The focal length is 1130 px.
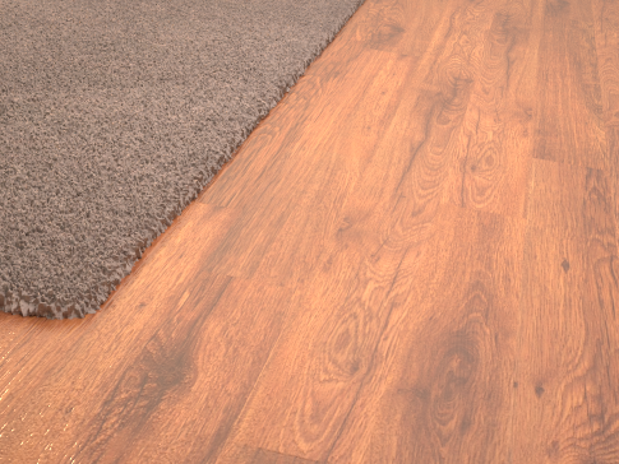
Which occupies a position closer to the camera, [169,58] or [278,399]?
[278,399]

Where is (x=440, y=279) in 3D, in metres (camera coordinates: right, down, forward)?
(0.16, 0.06, 1.39)

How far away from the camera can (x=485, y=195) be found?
1.69 metres

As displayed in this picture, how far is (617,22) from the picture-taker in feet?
9.89

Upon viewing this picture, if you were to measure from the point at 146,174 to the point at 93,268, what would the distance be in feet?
1.01

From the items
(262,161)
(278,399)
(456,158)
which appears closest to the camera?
(278,399)

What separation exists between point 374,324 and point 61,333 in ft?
1.14

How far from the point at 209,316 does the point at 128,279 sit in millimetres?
121

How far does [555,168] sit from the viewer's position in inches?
72.6

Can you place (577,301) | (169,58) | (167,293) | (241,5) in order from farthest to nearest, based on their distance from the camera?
(241,5) > (169,58) > (577,301) > (167,293)

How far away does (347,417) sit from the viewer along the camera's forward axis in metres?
1.07

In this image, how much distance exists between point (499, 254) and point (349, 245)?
0.20m

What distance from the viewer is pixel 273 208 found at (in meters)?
1.54

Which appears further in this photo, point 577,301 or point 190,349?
point 577,301

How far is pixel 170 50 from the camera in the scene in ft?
7.06

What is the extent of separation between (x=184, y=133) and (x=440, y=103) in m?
0.59

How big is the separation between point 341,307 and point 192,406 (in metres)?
0.29

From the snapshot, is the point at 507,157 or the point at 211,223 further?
the point at 507,157

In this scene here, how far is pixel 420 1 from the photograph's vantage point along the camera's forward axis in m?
2.96

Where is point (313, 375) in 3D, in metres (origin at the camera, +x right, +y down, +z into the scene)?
(0.00, 0.15, 1.14)

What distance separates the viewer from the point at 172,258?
4.45ft

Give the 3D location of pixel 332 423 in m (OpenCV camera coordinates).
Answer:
(0.02, 0.18, 1.06)

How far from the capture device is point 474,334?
127 centimetres
